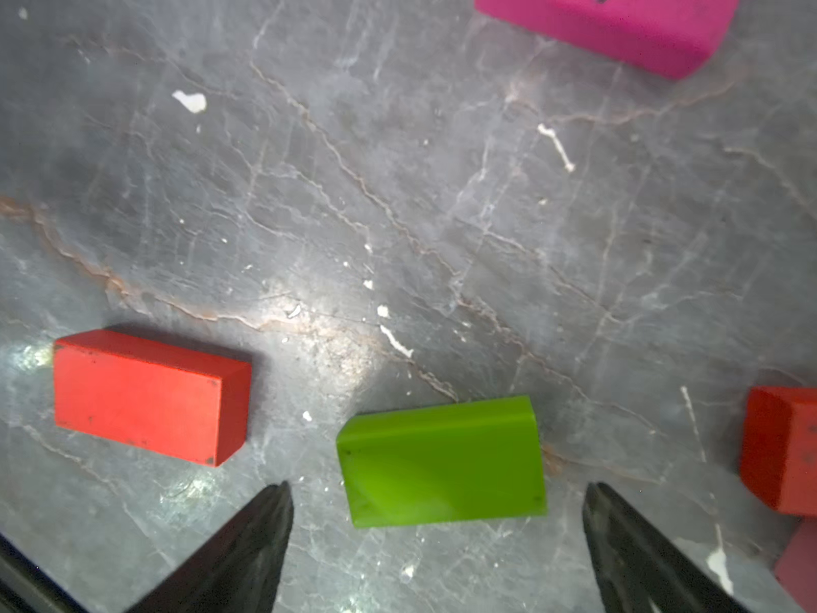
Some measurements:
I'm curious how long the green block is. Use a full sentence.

In real life, the green block is about 0.058 m long.

